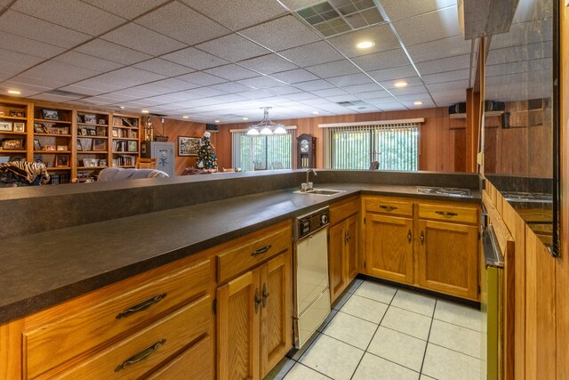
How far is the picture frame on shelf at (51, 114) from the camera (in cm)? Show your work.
Endpoints: (41, 113), (58, 115)
True size ≈ 36.4 cm
Apparent size = sqrt((58 - 41)^2 + (115 - 113)^2) = 17 px
Focal length ≈ 300 px
Distance from the camera = focal length * true size / apparent size = 300 * 36.4 / 17 = 642.4 cm
